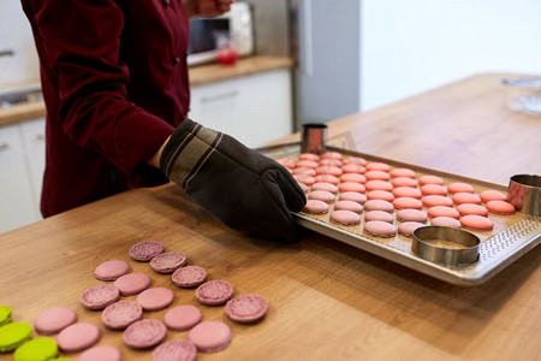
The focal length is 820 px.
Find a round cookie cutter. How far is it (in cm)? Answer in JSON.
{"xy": [446, 252], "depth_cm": 107.6}
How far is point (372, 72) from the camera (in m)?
3.09
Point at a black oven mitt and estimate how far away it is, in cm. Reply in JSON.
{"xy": [233, 182], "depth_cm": 119.7}
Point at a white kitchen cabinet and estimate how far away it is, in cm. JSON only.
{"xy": [247, 106], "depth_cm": 291.7}
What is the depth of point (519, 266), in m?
1.17
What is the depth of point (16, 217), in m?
2.21
